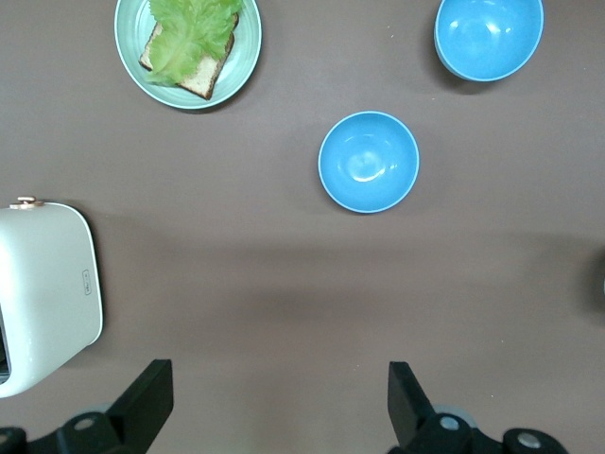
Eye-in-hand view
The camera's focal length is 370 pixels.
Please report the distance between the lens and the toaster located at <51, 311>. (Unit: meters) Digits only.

0.458

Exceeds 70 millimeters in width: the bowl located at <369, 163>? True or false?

True.

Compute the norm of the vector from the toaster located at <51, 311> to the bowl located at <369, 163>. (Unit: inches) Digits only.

18.2

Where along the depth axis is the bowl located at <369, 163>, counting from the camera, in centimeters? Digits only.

52.6

